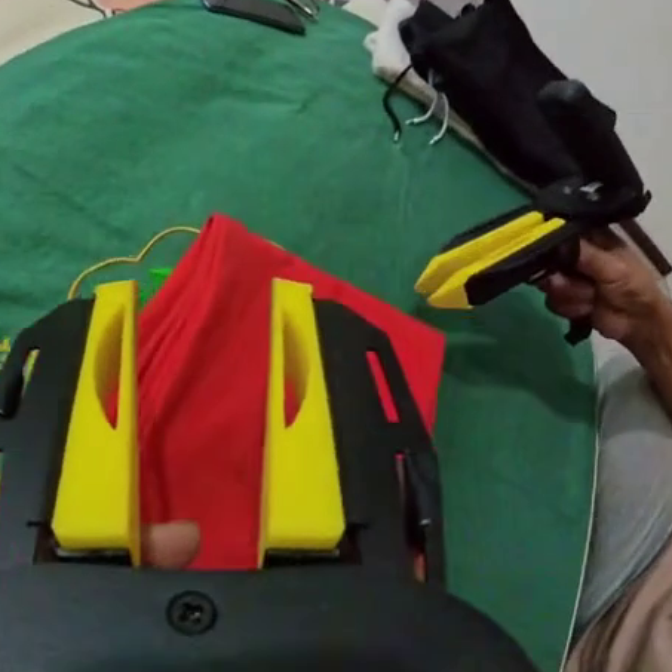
Query: Is the point at (218, 649) at less than 20 millimetres from the camera? Reply YES or NO.
Result: NO
Query: what is the distance from camera to the point at (436, 141) minus the distance to the point at (215, 487)
Result: It's 330 millimetres farther away.
Query: How much more distant than the point at (46, 269) is the point at (465, 390)?
Result: Around 144 millimetres, I think.
Query: I'd like the distance from the camera to the point at (516, 325).
Result: I'd say 424 millimetres.
Query: Tell me how far it is between the point at (46, 269) and the point at (516, 325).
Result: They're about 420 millimetres apart.
